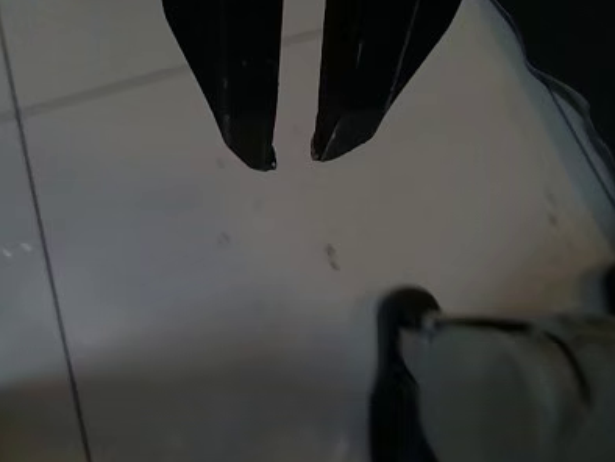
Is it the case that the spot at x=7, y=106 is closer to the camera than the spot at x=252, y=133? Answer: no
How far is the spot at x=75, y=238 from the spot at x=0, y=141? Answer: 5.2 inches
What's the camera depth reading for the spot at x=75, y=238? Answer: 23.6 inches
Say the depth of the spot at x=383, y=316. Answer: 23.5 inches
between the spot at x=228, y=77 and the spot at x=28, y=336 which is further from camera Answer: the spot at x=28, y=336
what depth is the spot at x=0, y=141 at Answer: 24.0 inches
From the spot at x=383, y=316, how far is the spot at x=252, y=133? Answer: 20.6 inches
